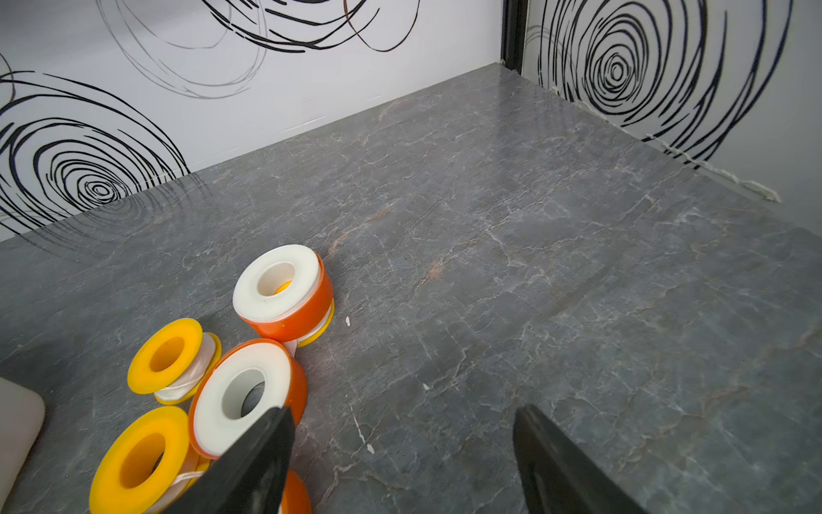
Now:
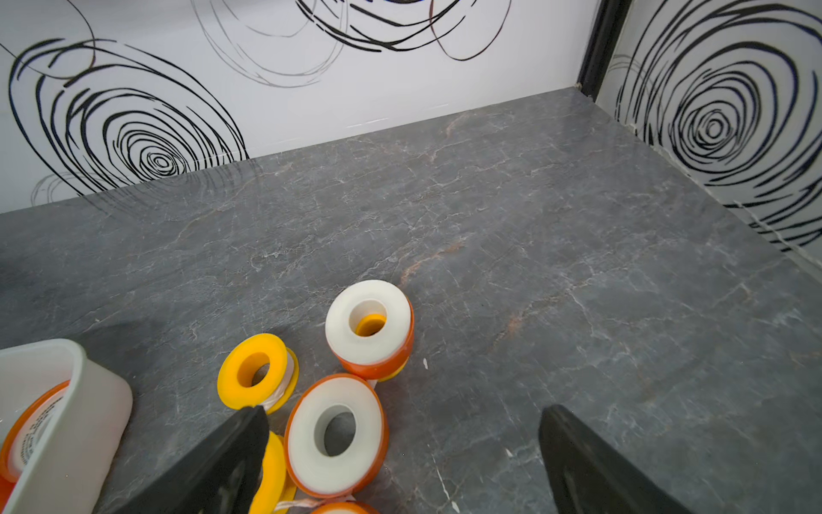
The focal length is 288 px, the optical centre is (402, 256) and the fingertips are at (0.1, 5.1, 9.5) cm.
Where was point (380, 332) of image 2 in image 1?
[288, 288]
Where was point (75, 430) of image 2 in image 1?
out of view
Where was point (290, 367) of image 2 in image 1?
[209, 347]
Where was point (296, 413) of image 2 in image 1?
[205, 386]
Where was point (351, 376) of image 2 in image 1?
[264, 340]
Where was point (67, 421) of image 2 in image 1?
out of view
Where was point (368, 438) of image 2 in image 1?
[276, 393]
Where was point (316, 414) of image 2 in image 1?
[225, 383]
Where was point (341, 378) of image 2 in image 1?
[254, 344]
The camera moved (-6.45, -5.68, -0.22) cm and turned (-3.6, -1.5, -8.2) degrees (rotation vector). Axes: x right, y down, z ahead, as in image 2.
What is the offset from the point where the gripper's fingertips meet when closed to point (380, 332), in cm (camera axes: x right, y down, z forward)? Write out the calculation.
Match in image 1: (288, 288)
Lens distortion: small
Without the rotation = (288, 288) rotated by (3.6, 1.5, 8.2) degrees = (295, 254)
Disparity in x = 295 − 380 = -85 px
Pixels from centre = 295 − 402 = -107 px
Depth = (focal length × move right − pixels from centre × move ahead) ÷ disparity = (288 × (-6.45) − (-107) × (-0.22)) ÷ (-85) = (-1857.6 − 23.54) ÷ (-85) = -1881.14 ÷ (-85) = 22.1 cm
Right of the camera ≈ -1.7 cm
Down from the camera ≈ 5.4 cm
From the fingertips = (right, down, depth) − fingertips = (-1.7, 5.4, 22.1) − (0.1, 5.1, 9.5) = (-1.8, 0.3, 12.6) cm
Between the fingers? no
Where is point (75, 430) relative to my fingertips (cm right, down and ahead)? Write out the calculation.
Match in image 1: out of view, so can't triangulate
Depth ≈ 19.6 cm
Right of the camera ≈ -22.4 cm
Down from the camera ≈ 11.1 cm
From the fingertips = (right, down, depth) − fingertips = (-22.4, 11.1, 19.6) − (0.1, 5.1, 9.5) = (-22.5, 6.0, 10.1) cm
Between the fingers? no
